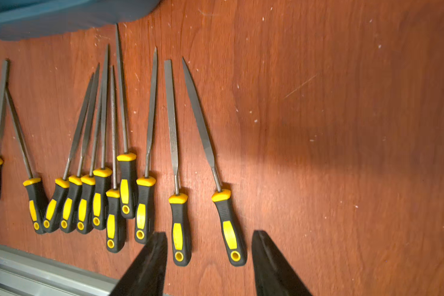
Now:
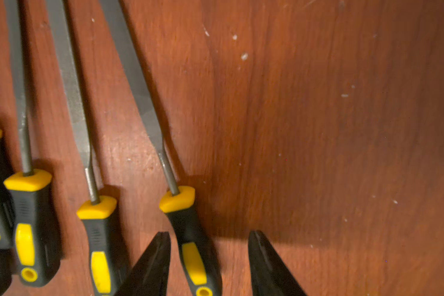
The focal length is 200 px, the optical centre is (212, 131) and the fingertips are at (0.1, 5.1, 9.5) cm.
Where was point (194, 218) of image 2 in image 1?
[230, 206]
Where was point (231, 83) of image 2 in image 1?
[249, 133]
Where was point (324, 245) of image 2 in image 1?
[314, 235]
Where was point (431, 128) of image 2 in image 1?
[367, 159]
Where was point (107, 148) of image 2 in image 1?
[185, 166]
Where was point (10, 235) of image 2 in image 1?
[134, 210]
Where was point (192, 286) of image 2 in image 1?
[228, 249]
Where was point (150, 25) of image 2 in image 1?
[210, 107]
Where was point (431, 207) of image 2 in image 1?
[382, 211]
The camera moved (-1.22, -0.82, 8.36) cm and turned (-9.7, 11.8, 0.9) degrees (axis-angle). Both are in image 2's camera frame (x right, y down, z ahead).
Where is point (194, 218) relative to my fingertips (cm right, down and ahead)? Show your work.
Same point in image 1: (230, 206)
Lens distortion: small
With the camera's turn undone = (230, 206) rotated by (9.7, -11.8, -0.9) degrees = (190, 169)
Disparity in y = 169 - 218 = -49 px
Pixels from centre = 169 - 131 = 38 px
Depth = (focal length × move down - pixels from centre × move ahead) / disparity = (200 × (-0.82) - 38 × 8.36) / (-49) = (-164 - 317.68) / (-49) = -481.68 / (-49) = 9.8 cm
Right of the camera ≈ -0.9 cm
Down from the camera ≈ 4.0 cm
Offset = (right, down, depth) - fingertips = (-0.9, 4.0, 9.8) - (0.1, 5.1, 9.5) = (-1.0, -1.1, 0.3) cm
Between the fingers? maybe
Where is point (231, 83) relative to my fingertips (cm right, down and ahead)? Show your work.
Same point in image 1: (249, 133)
Lens distortion: small
With the camera's turn undone = (249, 133) rotated by (9.7, -11.8, -0.9) degrees = (207, 99)
Disparity in x = 207 - 231 = -24 px
Pixels from centre = 207 - 212 = -5 px
Depth = (focal length × move right - pixels from centre × move ahead) / disparity = (200 × (-1.22) - (-5) × 8.36) / (-24) = (-244 - (-41.8)) / (-24) = -202.2 / (-24) = 8.4 cm
Right of the camera = (x - centre x) × depth / focal length = (231 - 212) × 8.4 / 200 = 0.8 cm
Down from the camera = (y - centre y) × depth / focal length = (83 - 131) × 8.4 / 200 = -2.0 cm
Offset = (right, down, depth) - fingertips = (0.8, -2.0, 8.4) - (0.1, 5.1, 9.5) = (0.7, -7.1, -1.1) cm
Between the fingers? no
